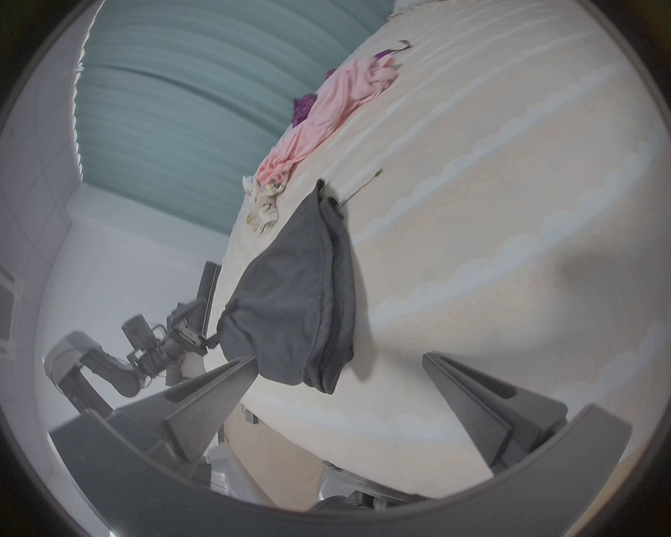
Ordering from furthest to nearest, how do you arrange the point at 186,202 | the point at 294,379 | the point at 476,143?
the point at 186,202
the point at 294,379
the point at 476,143

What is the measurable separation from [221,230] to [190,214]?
0.500 meters

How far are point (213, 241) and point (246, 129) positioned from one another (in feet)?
5.262

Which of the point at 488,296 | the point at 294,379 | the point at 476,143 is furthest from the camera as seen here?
the point at 294,379

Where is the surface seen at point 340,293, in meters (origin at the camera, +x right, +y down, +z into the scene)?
(0.005, 0.020, 0.144)

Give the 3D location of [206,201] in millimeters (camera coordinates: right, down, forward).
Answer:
(-1561, -816, 1836)

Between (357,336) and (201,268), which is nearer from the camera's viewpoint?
(357,336)

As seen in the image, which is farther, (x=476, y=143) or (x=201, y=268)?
(x=201, y=268)

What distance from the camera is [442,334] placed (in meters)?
0.087

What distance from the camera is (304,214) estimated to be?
22.2 cm

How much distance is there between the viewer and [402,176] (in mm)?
146

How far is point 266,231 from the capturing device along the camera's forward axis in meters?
0.429

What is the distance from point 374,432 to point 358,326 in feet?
0.253

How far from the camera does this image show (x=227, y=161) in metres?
1.454

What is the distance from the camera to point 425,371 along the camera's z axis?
0.285ft

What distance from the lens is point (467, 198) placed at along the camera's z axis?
0.318 ft

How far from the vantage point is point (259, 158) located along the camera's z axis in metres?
1.486

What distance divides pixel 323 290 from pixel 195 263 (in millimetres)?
2585

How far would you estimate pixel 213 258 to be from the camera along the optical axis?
85.85 inches

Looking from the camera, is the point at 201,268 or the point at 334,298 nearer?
the point at 334,298

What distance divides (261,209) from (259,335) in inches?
12.29

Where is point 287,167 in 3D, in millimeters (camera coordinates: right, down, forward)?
(-121, -253, 412)

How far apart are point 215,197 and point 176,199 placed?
1.842 feet
